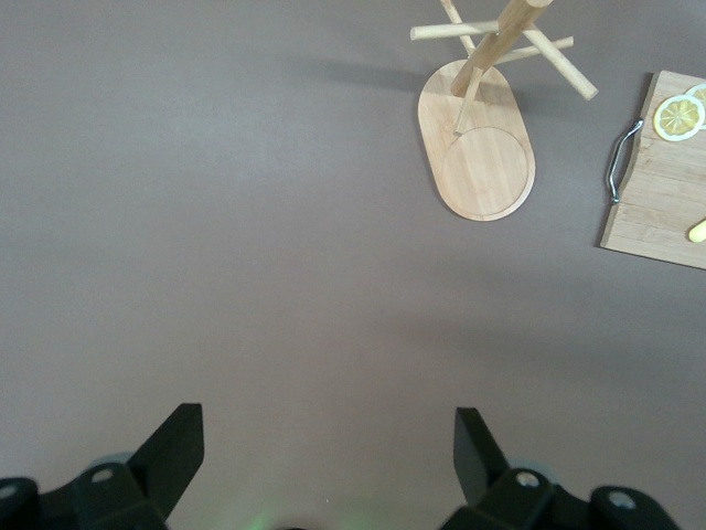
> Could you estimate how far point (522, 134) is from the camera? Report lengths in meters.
0.579 meters
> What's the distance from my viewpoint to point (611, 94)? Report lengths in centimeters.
57.4 centimeters
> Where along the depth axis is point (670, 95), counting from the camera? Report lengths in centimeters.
55.6 centimeters
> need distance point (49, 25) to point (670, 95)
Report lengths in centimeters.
83.9 centimeters
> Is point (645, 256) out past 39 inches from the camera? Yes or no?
no
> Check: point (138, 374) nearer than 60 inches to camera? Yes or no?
yes
